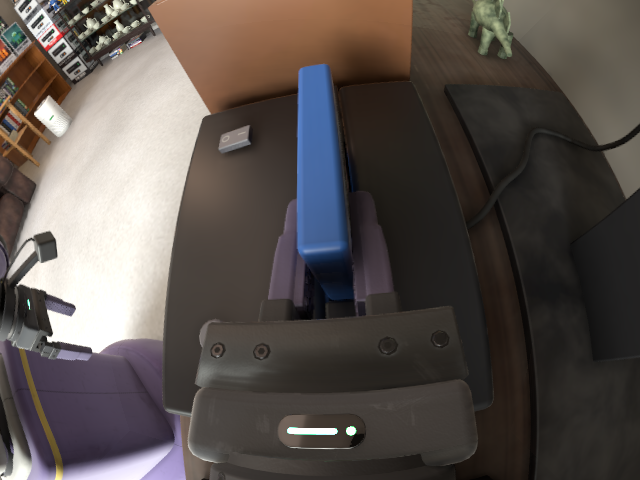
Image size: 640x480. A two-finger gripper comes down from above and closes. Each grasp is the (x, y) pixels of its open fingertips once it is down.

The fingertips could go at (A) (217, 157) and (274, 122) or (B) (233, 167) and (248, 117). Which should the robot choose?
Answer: B

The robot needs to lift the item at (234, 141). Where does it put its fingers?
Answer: [[203, 146], [276, 132]]

